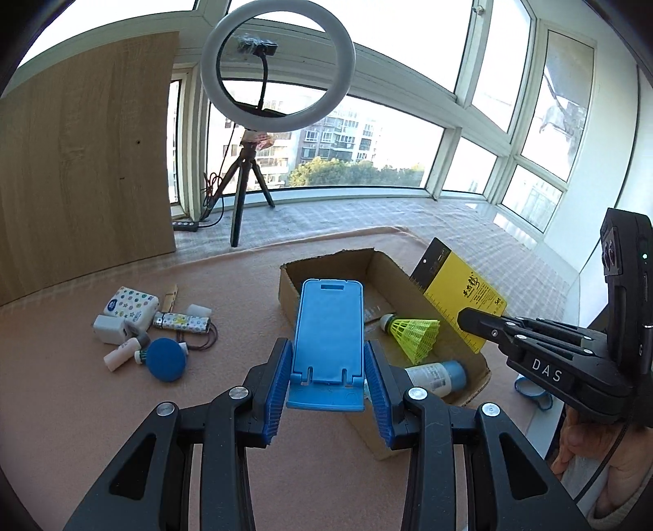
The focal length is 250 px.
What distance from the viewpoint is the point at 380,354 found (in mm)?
104

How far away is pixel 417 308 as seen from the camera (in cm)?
34.4

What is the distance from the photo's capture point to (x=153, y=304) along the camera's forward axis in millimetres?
271

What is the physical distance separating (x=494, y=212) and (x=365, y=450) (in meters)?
1.378

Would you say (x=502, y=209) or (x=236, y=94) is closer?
(x=236, y=94)

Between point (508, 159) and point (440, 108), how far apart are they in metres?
0.896

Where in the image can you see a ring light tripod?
(245,192)

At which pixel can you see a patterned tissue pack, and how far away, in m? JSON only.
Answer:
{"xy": [130, 304], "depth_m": 0.254}

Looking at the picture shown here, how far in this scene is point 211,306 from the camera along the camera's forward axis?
32.3cm

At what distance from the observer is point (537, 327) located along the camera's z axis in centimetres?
13.7

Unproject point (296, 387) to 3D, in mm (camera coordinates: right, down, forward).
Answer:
(-14, 50, 107)

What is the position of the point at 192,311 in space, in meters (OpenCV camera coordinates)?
(-0.178, 0.043, 0.294)

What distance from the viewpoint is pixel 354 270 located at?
39.5cm

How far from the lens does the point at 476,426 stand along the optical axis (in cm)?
6.1

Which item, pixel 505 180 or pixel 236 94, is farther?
pixel 505 180

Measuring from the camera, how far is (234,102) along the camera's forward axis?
33.7 centimetres

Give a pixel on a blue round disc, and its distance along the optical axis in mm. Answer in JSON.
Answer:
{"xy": [165, 359], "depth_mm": 223}

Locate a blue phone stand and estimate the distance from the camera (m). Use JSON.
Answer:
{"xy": [329, 326], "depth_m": 0.126}

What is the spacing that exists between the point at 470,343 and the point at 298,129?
0.397 meters

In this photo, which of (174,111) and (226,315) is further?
(174,111)

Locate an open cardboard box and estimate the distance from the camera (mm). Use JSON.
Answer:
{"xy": [287, 281], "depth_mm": 299}

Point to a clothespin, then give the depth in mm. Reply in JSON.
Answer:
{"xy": [169, 298], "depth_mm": 304}

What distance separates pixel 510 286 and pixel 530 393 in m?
0.353
